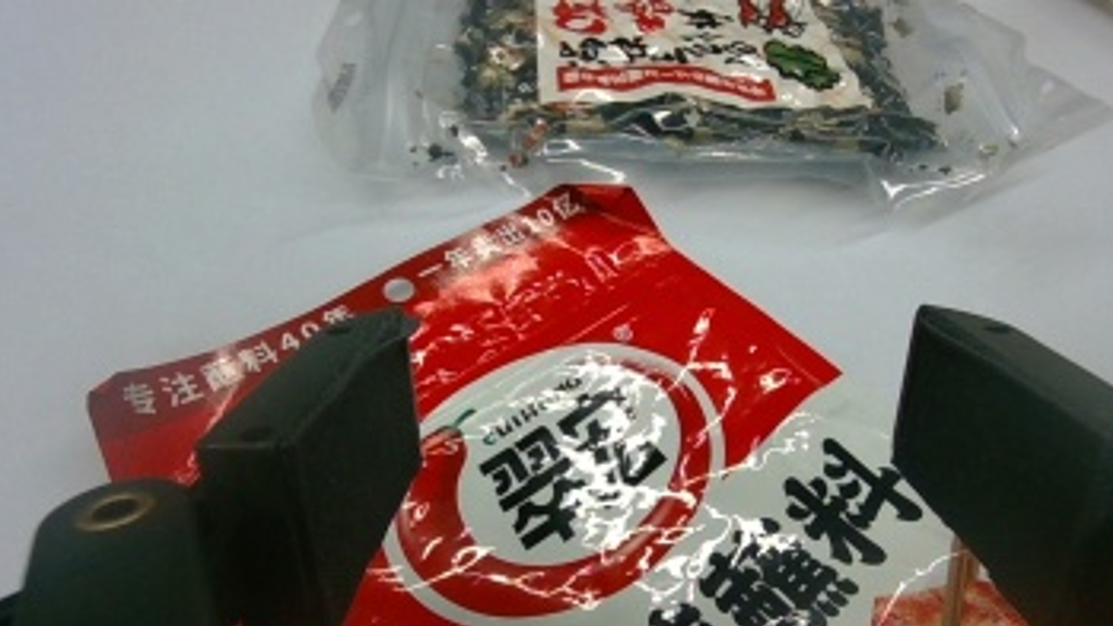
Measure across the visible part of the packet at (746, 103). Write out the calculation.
Actual span ~ 26.6 cm
Endpoints: (316, 103), (1098, 103)
Span in the image = 1098 - 316 = 782 px
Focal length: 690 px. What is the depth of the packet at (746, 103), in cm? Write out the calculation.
Distance from the camera = focal length * actual span / span in the image = 690 * 26.6 / 782 = 23.5 cm
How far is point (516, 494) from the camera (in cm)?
15.5
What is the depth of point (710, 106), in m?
0.231
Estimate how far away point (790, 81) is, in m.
0.250
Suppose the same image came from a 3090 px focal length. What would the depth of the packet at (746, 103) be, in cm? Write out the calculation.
Distance from the camera = focal length * actual span / span in the image = 3090 * 26.6 / 782 = 105.1 cm
